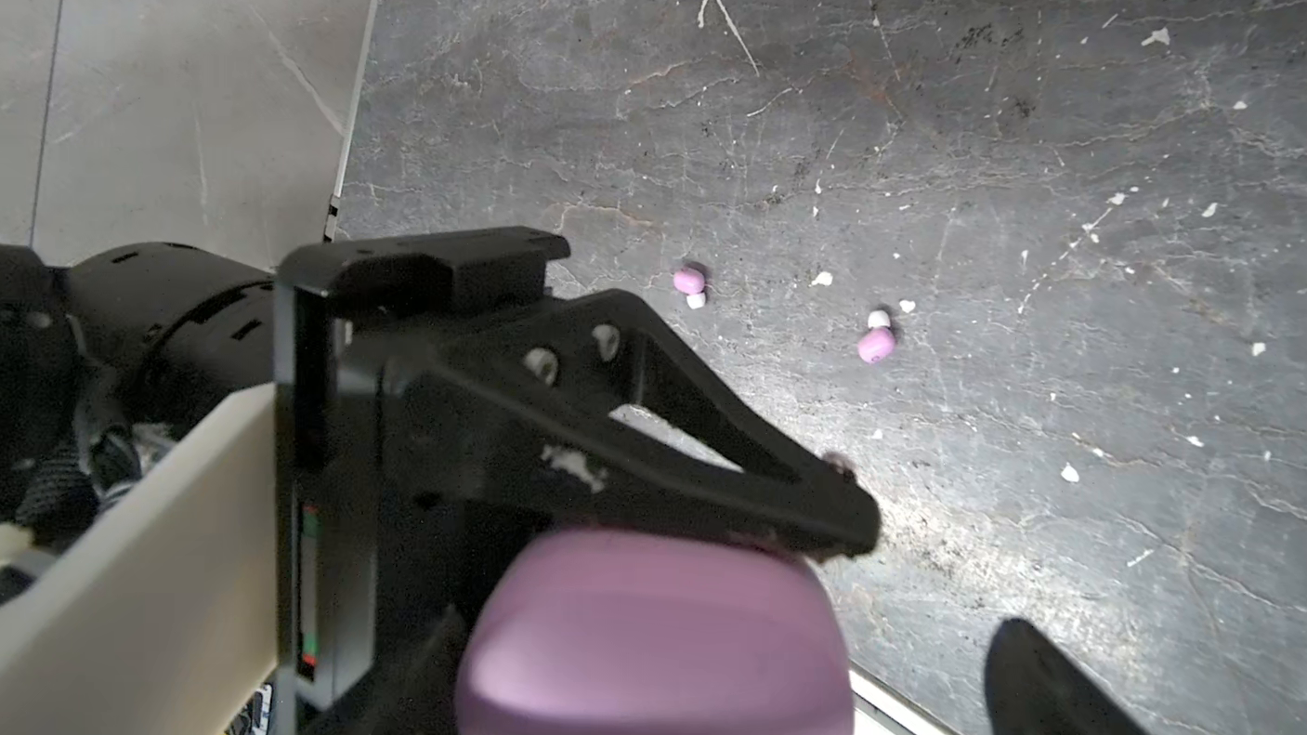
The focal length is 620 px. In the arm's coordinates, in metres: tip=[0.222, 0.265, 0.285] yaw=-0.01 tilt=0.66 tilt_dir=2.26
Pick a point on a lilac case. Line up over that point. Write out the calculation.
Lilac case: pixel (648, 677)
Where the gripper would land: (741, 645)
Error right in the image ≈ -0.009 m
Error up in the image ≈ -0.002 m
Image right, in the arm's axes = (cos(yaw), sin(yaw)) = (cos(-0.01), sin(-0.01)) = (1.000, -0.010)
Image up, in the arm's axes = (-sin(yaw), cos(yaw)) = (0.010, 1.000)
Move = error right × image right + error up × image up = -0.009 × (1.000, -0.010) + (-0.002) × (0.010, 1.000) = (-0.009, -0.002) m
New position = tip + move = (0.222, 0.265) + (-0.009, -0.002) = (0.213, 0.263) m
Distance to move = √((-0.009)² + (-0.002)²) = 0.009 m
Lined up to begin with (within 0.02 m)? 0.009 < 0.02, so yes
